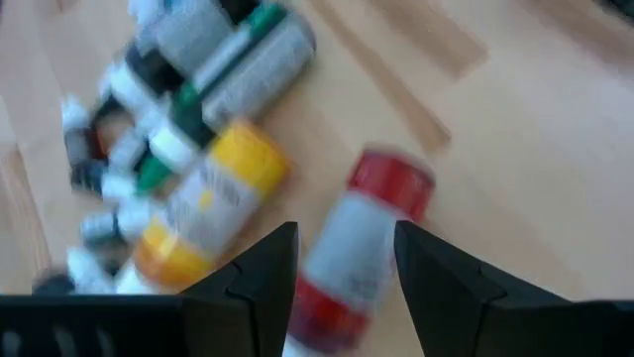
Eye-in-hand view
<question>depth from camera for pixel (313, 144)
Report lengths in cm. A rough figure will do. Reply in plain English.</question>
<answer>As far as I can tell, pixel (313, 144) is 17 centimetres from the camera.</answer>
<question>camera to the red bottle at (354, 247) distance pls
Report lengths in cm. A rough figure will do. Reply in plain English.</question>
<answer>The red bottle at (354, 247) is at a depth of 12 centimetres.</answer>
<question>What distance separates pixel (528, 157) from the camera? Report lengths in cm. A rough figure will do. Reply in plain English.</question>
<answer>Pixel (528, 157) lies at roughly 15 centimetres from the camera.</answer>
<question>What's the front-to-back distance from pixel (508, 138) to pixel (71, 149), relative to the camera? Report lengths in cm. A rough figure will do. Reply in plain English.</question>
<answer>Seen from the camera, pixel (71, 149) lies further off than pixel (508, 138) by about 3 centimetres.</answer>
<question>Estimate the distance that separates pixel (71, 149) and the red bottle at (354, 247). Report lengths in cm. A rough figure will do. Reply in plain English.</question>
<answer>Taking depth into account, pixel (71, 149) and the red bottle at (354, 247) are 17 centimetres apart.</answer>
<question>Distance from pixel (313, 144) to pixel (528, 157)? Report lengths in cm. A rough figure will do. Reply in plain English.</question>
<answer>The distance separating pixel (528, 157) and pixel (313, 144) is roughly 10 centimetres.</answer>
